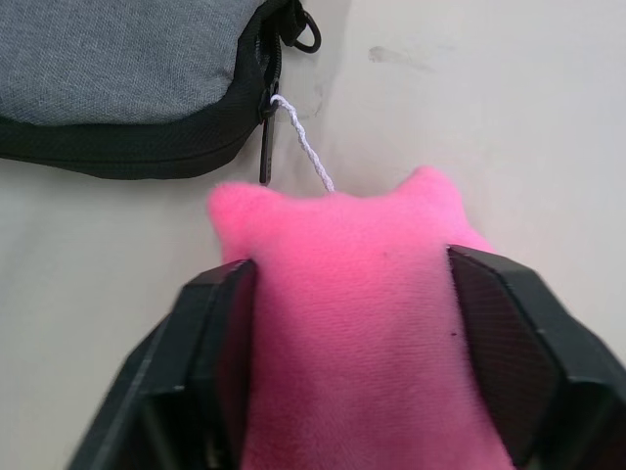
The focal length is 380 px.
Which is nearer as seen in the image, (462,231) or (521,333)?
(521,333)

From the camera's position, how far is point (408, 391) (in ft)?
0.253

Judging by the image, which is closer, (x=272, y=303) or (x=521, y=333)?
(x=521, y=333)

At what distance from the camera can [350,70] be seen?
6.41 inches

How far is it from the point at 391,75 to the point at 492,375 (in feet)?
0.426

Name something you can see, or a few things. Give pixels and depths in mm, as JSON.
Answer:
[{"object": "hot pink fluffy pompom", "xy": [350, 322], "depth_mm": 81}]

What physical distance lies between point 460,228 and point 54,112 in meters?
0.115

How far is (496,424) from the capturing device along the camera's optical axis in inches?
2.92

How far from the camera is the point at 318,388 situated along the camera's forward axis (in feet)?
0.254

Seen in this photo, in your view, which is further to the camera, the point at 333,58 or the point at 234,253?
the point at 333,58

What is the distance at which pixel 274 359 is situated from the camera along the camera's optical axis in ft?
0.264

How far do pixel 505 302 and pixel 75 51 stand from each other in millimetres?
125

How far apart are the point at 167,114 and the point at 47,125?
0.034m

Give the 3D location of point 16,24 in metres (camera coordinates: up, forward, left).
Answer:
(0.057, 0.105, 0.082)

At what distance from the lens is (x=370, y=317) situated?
3.19 inches

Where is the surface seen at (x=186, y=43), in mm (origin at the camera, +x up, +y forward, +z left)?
(55, 111, 37)

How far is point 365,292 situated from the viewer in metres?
0.083

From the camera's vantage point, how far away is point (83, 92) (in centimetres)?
10.4
